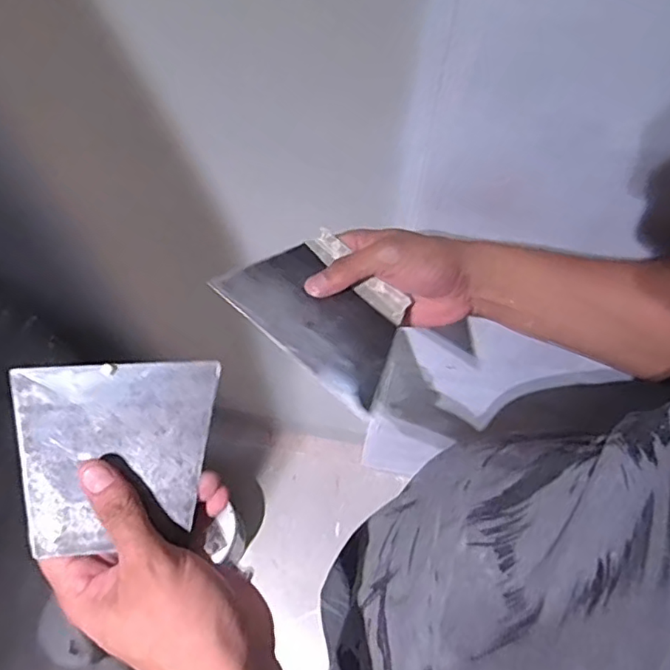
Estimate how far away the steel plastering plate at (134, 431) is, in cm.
31.5
